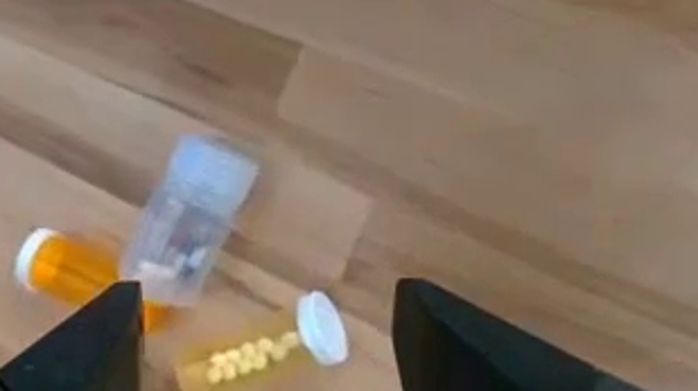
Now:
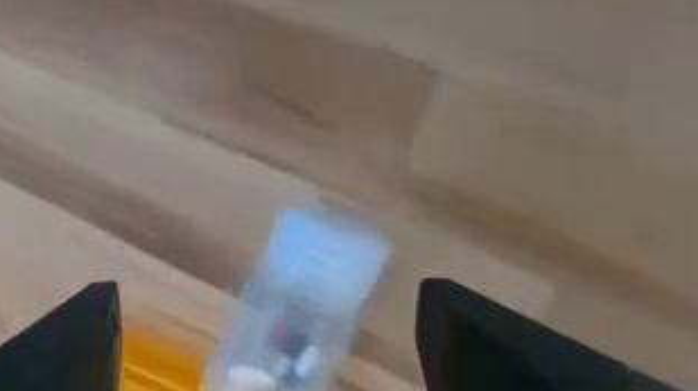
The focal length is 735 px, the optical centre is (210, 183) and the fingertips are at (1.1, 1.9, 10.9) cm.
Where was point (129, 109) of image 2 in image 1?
[76, 69]
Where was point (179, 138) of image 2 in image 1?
[111, 91]
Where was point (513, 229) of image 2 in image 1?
[347, 159]
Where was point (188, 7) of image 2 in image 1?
out of view
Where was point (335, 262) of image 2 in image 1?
[219, 183]
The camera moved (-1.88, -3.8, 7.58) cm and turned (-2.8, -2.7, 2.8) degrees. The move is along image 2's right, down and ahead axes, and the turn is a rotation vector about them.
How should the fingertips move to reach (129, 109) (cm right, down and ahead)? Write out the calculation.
Match in image 1: (76, 69)
Lens distortion: small
With the camera's turn undone = (76, 69) rotated by (2.8, 2.7, -2.8) degrees = (104, 39)
Disparity in y = 39 - 109 = -70 px
Pixels from centre = 39 - 183 = -144 px
Depth = (focal length * move down - pixels from centre * move ahead) / disparity = (735 * (-3.8) - (-144) * 7.58) / (-70) = (-2793 - (-1091.52)) / (-70) = -1701.48 / (-70) = 24.3 cm
Right of the camera = (x - centre x) * depth / focal length = (129 - 210) * 24.3 / 735 = -2.7 cm
Down from the camera = (y - centre y) * depth / focal length = (109 - 183) * 24.3 / 735 = -2.4 cm
From the fingertips = (right, down, depth) - fingertips = (-2.7, -2.4, 24.3) - (1.1, 1.9, 10.9) = (-3.8, -4.3, 13.4) cm
Would closing now pinch that exact spot? no
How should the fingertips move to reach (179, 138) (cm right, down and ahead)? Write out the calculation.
Match in image 1: (111, 91)
Lens distortion: small
With the camera's turn undone = (111, 91) rotated by (2.8, 2.7, -2.8) degrees = (140, 59)
Disparity in y = 59 - 138 = -79 px
Pixels from centre = 59 - 183 = -124 px
Depth = (focal length * move down - pixels from centre * move ahead) / disparity = (735 * (-3.8) - (-124) * 7.58) / (-79) = (-2793 - (-939.92)) / (-79) = -1853.08 / (-79) = 23.5 cm
Right of the camera = (x - centre x) * depth / focal length = (179 - 210) * 23.5 / 735 = -1.0 cm
Down from the camera = (y - centre y) * depth / focal length = (138 - 183) * 23.5 / 735 = -1.4 cm
From the fingertips = (right, down, depth) - fingertips = (-1.0, -1.4, 23.5) - (1.1, 1.9, 10.9) = (-2.1, -3.3, 12.6) cm
Would closing now pinch that exact spot? no
